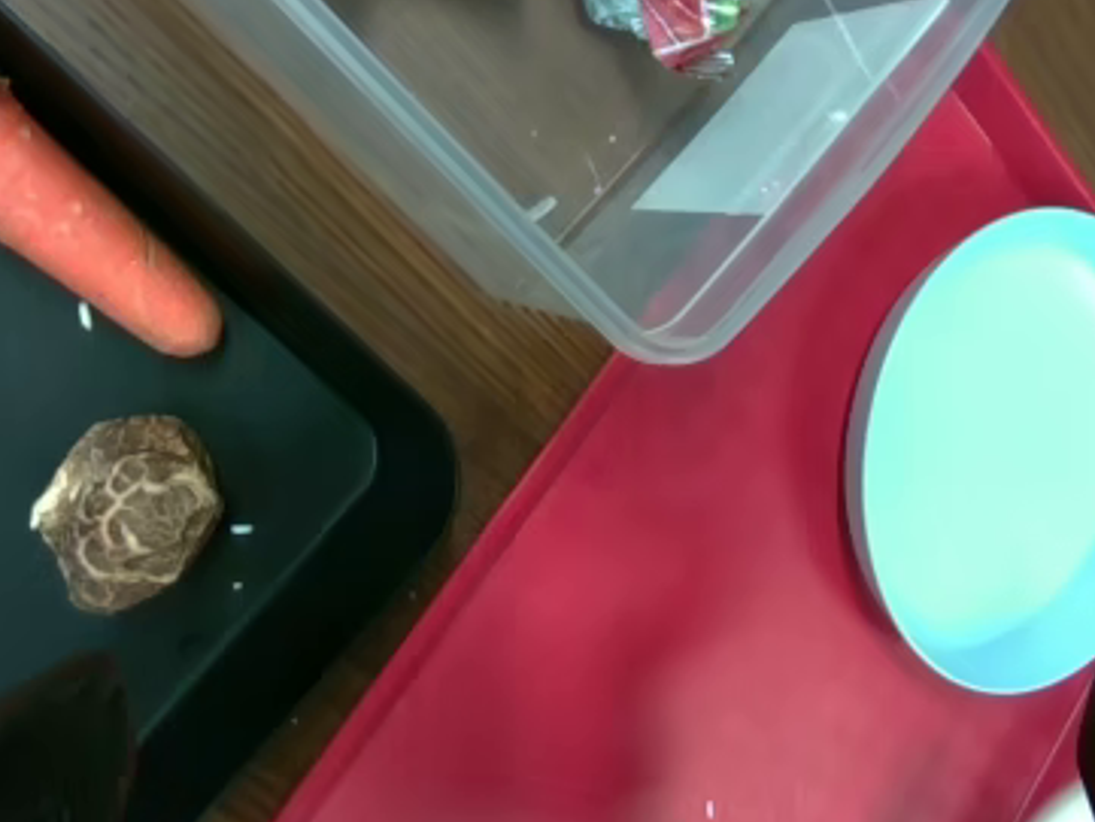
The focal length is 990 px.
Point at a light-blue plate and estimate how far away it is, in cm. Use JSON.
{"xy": [1020, 426], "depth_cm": 39.3}
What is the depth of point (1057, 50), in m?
0.394
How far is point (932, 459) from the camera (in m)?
0.371
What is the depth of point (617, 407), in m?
0.308
